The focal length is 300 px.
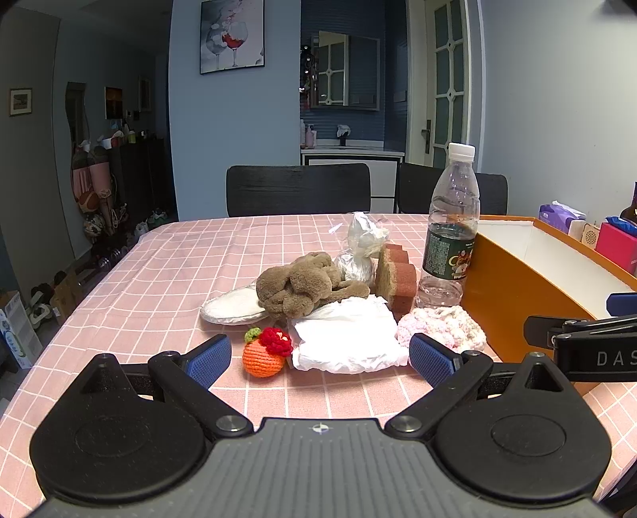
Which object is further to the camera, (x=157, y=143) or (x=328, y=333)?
(x=157, y=143)

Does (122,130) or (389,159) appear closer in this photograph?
(389,159)

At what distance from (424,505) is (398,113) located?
241.9cm

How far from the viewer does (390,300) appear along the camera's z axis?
12.78 inches

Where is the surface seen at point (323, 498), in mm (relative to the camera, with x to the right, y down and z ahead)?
(0, 38, 38)

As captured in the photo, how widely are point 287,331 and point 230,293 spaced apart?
13.5 centimetres

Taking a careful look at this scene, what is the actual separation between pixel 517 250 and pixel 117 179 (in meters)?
3.082

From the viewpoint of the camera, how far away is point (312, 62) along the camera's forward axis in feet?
6.291

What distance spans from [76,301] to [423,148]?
2.528 m

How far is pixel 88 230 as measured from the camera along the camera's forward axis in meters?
2.045

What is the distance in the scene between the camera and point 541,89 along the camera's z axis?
2.299 feet

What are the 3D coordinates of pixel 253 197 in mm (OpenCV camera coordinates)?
(-181, -182, 773)

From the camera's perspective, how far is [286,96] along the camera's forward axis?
1.692 m

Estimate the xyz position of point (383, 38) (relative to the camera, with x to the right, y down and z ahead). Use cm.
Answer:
(53.3, -192.3, 195.8)

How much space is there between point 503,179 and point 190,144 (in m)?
1.825

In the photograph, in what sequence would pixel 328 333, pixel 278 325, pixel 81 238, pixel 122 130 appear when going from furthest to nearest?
pixel 122 130 → pixel 81 238 → pixel 278 325 → pixel 328 333

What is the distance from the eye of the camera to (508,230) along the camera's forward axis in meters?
0.430

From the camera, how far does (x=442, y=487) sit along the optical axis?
0.125 ft

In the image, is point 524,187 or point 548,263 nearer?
point 548,263

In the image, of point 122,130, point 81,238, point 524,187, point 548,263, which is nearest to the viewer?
point 548,263

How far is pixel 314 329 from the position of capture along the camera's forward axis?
0.277 m

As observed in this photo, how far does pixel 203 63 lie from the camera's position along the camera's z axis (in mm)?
1500

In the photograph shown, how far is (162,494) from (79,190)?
3033mm
